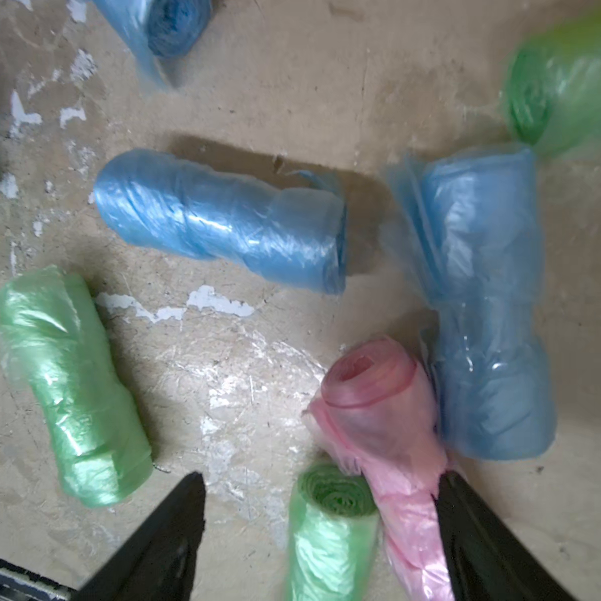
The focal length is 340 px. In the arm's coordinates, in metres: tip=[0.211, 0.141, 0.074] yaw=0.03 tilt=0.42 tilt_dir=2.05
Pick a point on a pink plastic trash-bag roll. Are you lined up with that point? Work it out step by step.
Pink plastic trash-bag roll: at (373, 411)
Where the gripper would land: (337, 436)
Offset right in the image ≈ 0.013 m
Offset up in the image ≈ 0.013 m
Image right, in the arm's axes = (cos(yaw), sin(yaw)) = (cos(0.03), sin(0.03)) = (1.000, 0.030)
Image up, in the arm's axes = (-sin(yaw), cos(yaw)) = (-0.030, 1.000)
Move = offset right × image right + offset up × image up = 0.013 × (1.000, 0.030) + 0.013 × (-0.030, 1.000) = (0.013, 0.013) m
New position = tip + move = (0.211, 0.141) + (0.013, 0.013) = (0.224, 0.154) m
Distance to move = √(0.013² + 0.013²) = 0.018 m
Lined up (within 0.02 m)? 0.018 < 0.02, so yes
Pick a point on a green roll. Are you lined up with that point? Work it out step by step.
Green roll: at (49, 334)
Where the gripper would land: (337, 436)
Offset right in the image ≈ -0.132 m
Offset up in the image ≈ 0.029 m
Image right, in the arm's axes = (cos(yaw), sin(yaw)) = (cos(0.03), sin(0.03)) = (1.000, 0.030)
Image up, in the arm's axes = (-sin(yaw), cos(yaw)) = (-0.030, 1.000)
Move = offset right × image right + offset up × image up = -0.132 × (1.000, 0.030) + 0.029 × (-0.030, 1.000) = (-0.133, 0.025) m
New position = tip + move = (0.211, 0.141) + (-0.133, 0.025) = (0.078, 0.166) m
Distance to move = √((-0.133)² + 0.025²) = 0.135 m
Lined up (within 0.02 m)? 0.135 ≥ 0.02, so no
